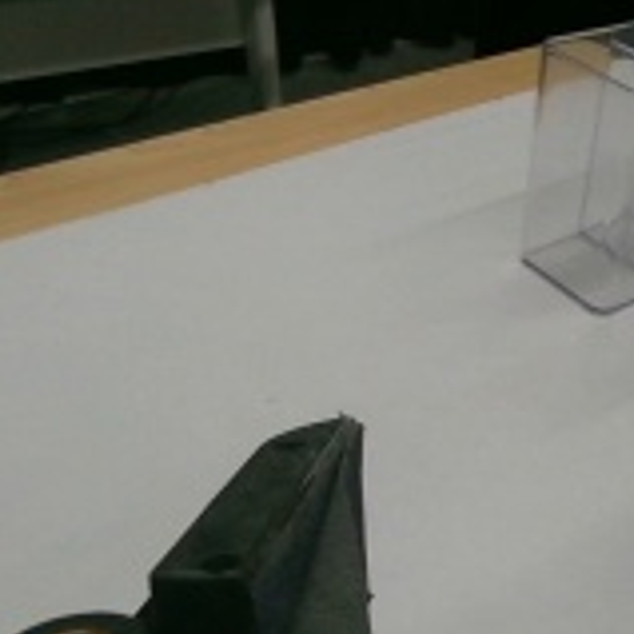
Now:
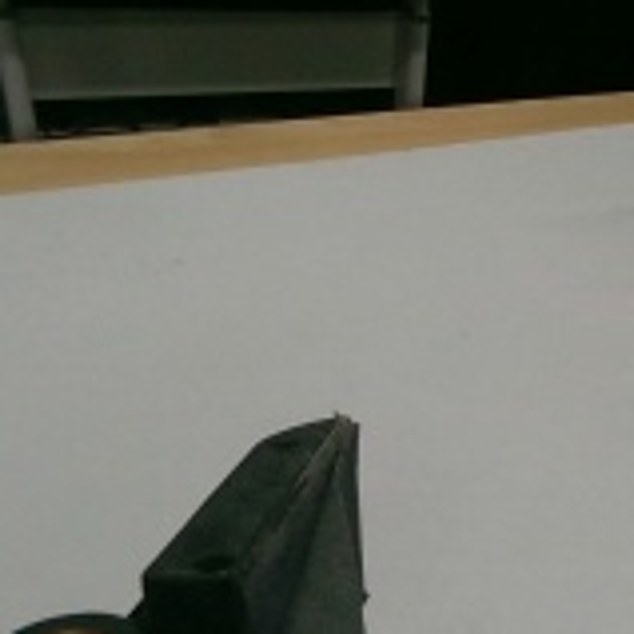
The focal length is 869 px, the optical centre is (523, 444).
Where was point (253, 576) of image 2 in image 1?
on the gripper
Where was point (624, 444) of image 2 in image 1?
[438, 499]
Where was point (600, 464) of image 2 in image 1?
[414, 526]
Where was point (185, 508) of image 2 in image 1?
out of view
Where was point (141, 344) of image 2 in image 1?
out of view
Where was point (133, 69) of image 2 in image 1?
out of view
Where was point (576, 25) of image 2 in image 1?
out of view
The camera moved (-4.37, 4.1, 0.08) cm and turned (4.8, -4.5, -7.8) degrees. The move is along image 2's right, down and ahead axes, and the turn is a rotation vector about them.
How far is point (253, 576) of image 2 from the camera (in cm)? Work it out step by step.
Match in image 1: it moves with the camera, so can't triangulate
Depth by eye ≈ 7.1 cm
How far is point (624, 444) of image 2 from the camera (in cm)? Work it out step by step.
Match in image 1: (438, 499)
Lens distortion: small
Without the rotation = (438, 499) rotated by (-4.8, 4.5, 7.8) degrees = (494, 565)
Parallax in x = 494 - 624 = -130 px
Pixels from centre = 494 - 523 = -29 px
Depth = (focal length · move right - pixels from centre · move ahead) / parallax = (869 · (-4.37) - (-29) · 0.08) / (-130) = (-3797.53 - (-2.32)) / (-130) = -3795.21 / (-130) = 29.2 cm
